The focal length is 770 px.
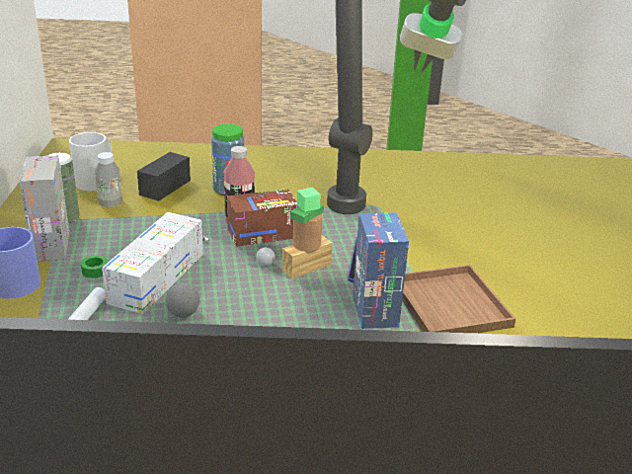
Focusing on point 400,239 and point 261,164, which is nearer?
point 400,239

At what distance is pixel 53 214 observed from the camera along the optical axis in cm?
137.2

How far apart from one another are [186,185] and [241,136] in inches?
7.26

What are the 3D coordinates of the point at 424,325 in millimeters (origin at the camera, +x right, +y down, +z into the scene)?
(177, 144, 1266)

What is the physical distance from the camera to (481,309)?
1330 millimetres

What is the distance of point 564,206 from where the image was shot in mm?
1677

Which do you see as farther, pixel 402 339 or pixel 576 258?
pixel 576 258

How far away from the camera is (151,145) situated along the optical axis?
6.148 feet

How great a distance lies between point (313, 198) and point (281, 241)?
19.2 cm

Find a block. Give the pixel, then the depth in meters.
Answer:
(308, 199), 1.336 meters

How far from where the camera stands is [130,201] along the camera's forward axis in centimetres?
162.4

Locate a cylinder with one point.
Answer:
(308, 234)

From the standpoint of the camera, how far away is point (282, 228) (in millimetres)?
1497

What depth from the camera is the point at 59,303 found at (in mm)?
1303

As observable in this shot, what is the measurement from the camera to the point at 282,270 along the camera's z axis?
1.412 meters

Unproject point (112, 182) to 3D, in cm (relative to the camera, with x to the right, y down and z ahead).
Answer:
(-41.6, -11.2, 157.6)

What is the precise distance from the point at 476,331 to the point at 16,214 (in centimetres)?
93.7

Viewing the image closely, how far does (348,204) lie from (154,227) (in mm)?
415

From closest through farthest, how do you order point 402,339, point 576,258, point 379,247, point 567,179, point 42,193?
point 402,339 < point 379,247 < point 42,193 < point 576,258 < point 567,179

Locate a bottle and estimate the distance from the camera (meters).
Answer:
[108,181], 1.571 meters
